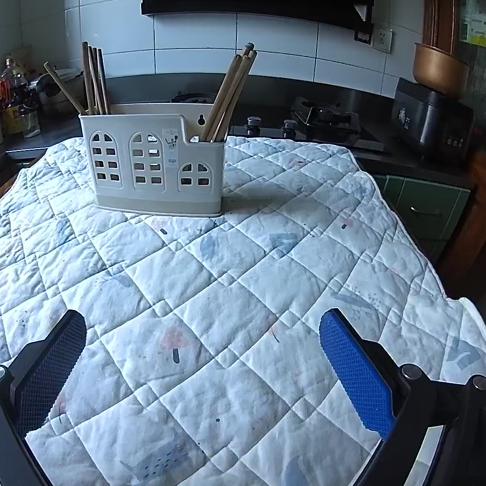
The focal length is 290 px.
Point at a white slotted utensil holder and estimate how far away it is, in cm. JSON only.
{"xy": [147, 166], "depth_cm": 35.9}
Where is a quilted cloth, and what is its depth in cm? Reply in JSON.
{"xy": [202, 402], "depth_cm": 19.7}
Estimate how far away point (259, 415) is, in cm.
18.6
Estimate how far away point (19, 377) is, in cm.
6.3
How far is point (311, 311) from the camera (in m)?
0.266
